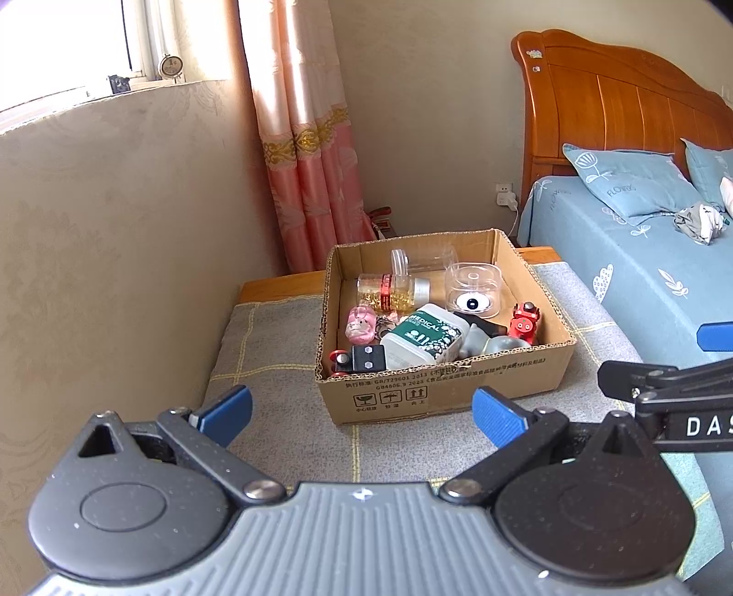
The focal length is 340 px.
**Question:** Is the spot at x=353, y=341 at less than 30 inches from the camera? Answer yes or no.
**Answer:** yes

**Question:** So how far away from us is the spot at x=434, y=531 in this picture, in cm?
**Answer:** The depth is 4.8 centimetres.

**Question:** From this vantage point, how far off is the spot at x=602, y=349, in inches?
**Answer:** Roughly 14.4 inches from the viewpoint.

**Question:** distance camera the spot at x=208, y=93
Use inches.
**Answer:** The camera is 17.5 inches from the spot at x=208, y=93.

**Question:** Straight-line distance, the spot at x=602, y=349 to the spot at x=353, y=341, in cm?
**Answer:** Around 32.5 centimetres, point to point.

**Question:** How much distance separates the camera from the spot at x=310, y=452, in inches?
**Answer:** Depth: 12.5 inches.

